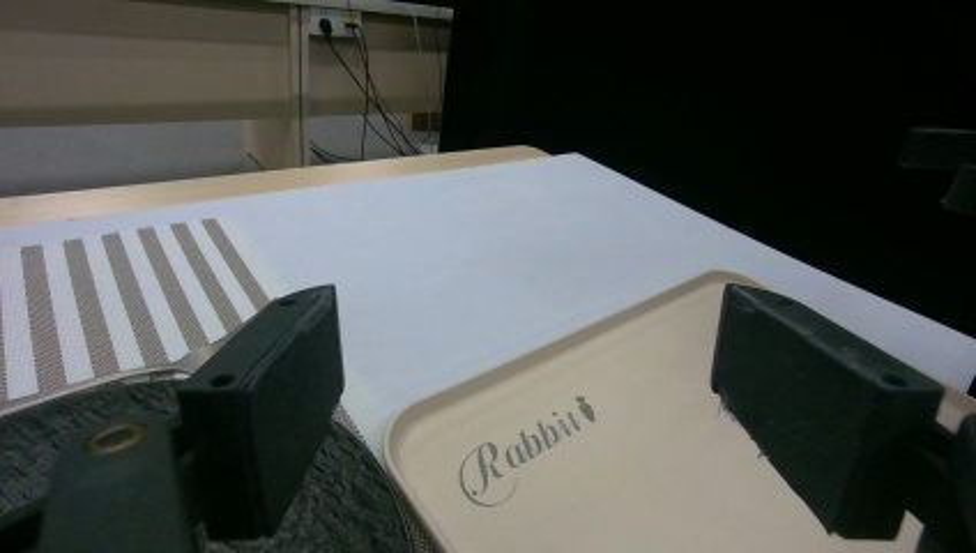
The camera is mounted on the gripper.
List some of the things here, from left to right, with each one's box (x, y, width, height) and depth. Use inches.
striped placemat: [0, 219, 285, 196], 11.8 in
beige plastic tray: [384, 272, 537, 281], 11.4 in

